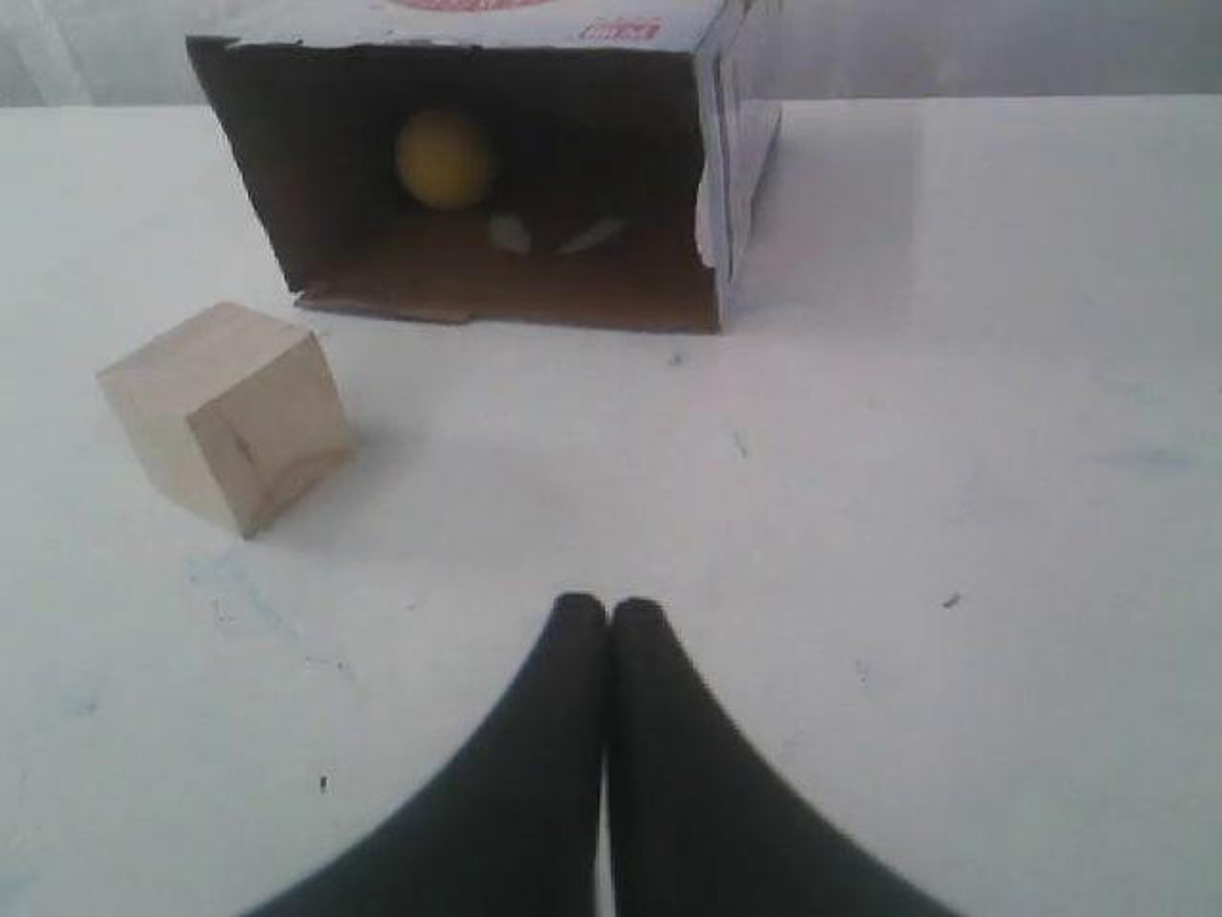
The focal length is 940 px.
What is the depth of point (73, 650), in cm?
34.1
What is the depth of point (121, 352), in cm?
50.3
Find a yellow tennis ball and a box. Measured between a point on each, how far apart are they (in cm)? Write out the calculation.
Yellow tennis ball: at (443, 148), depth ≈ 55.5 cm
Box: at (631, 115), depth ≈ 60.4 cm
Gap in the image plane ≈ 11.7 cm
Depth gap = 60.4 − 55.5 = 4.9 cm
Distance = √(gap in the image plane² + depth gap²) = √(11.7² + 4.9²) = 12.7 cm
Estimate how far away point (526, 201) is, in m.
0.584
